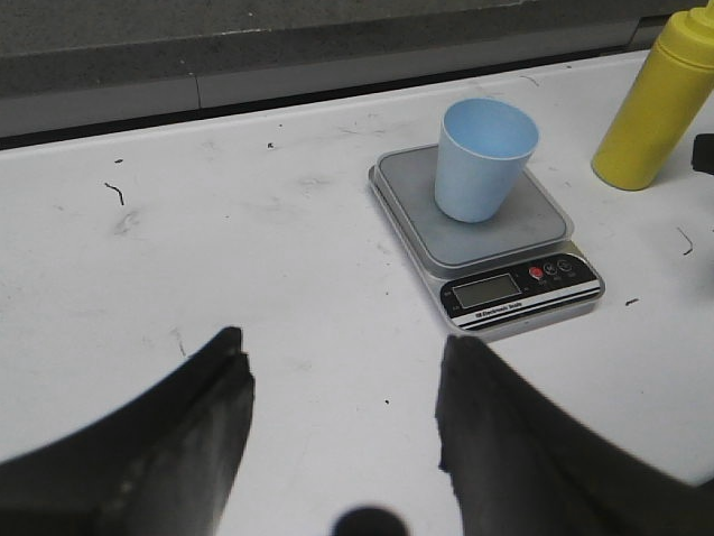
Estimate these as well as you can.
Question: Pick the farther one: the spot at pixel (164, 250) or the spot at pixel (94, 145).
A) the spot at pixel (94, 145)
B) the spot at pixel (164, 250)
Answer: A)

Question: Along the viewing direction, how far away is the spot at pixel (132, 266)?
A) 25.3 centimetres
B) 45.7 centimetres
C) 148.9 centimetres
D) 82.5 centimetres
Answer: B)

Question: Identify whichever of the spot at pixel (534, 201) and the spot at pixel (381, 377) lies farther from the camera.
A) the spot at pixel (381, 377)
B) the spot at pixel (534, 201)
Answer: B)

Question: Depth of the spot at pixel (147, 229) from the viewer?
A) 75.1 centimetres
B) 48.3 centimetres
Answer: B)

